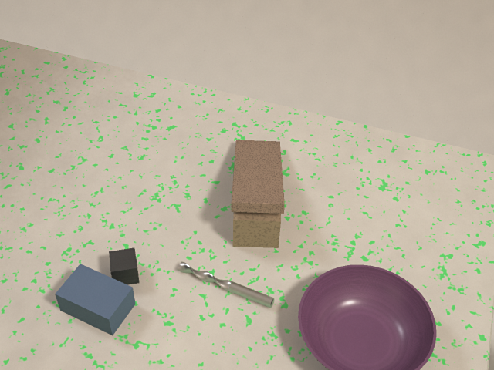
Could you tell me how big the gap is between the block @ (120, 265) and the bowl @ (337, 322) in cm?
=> approx. 18.5 cm
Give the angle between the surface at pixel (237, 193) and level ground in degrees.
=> approx. 20°
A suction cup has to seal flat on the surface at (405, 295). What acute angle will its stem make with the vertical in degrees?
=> approx. 59°
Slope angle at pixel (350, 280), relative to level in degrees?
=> approx. 55°
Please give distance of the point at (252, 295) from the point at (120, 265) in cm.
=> approx. 15.1 cm
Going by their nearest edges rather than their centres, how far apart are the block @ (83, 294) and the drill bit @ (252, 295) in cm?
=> approx. 6.1 cm
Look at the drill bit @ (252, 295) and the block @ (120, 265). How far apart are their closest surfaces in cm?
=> approx. 4.4 cm
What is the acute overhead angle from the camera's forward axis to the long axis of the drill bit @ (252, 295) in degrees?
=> approx. 67°
